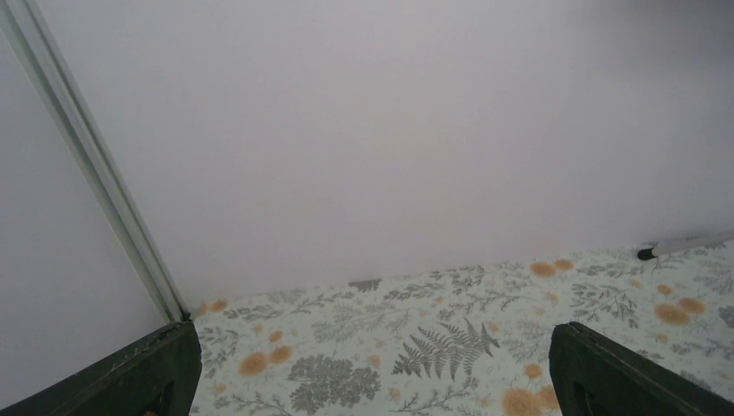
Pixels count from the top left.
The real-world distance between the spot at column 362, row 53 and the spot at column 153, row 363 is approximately 47 cm.
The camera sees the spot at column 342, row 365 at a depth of 53 cm.
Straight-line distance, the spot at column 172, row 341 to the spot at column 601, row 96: 61 cm.
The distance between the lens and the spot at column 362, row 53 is 48 cm.
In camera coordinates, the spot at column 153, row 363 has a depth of 8 cm.
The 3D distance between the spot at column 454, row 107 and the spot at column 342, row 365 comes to 40 cm.
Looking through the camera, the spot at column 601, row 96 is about 53 cm away.
